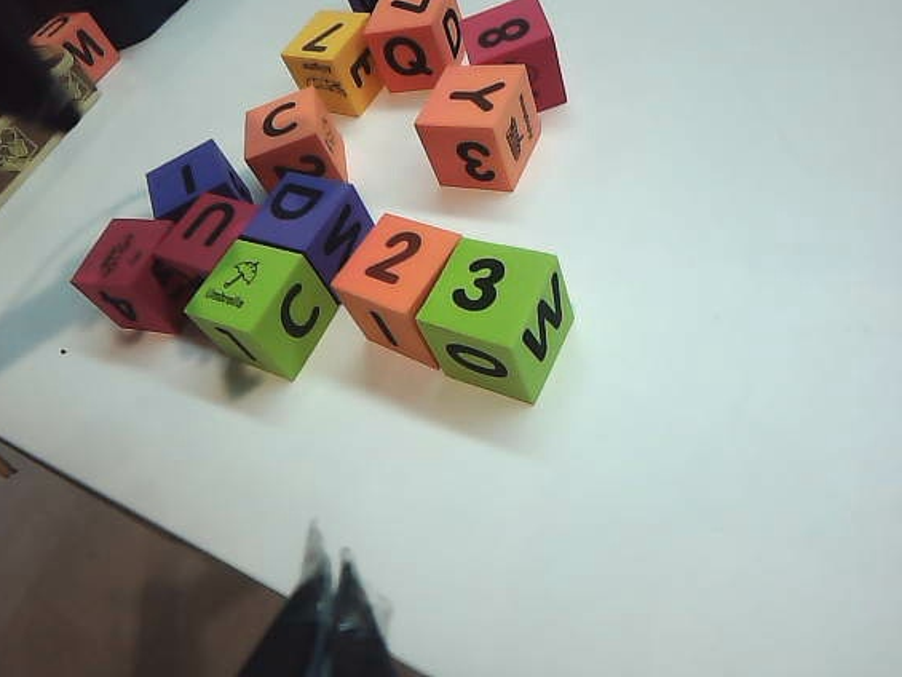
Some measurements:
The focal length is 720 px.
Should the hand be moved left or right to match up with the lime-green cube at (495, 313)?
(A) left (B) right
B
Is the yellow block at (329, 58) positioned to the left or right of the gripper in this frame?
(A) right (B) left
B
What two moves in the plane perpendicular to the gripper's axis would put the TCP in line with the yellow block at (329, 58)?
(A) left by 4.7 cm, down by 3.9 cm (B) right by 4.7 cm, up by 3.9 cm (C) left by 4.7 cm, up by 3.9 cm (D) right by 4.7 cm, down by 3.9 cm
A
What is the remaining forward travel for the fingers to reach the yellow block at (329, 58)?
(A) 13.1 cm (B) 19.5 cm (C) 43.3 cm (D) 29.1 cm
C
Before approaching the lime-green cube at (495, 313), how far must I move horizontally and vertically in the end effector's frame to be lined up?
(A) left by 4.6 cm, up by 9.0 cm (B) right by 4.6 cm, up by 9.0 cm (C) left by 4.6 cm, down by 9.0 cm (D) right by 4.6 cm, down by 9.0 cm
D
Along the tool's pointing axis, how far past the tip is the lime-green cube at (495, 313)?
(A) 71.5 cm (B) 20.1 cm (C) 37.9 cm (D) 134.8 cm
B
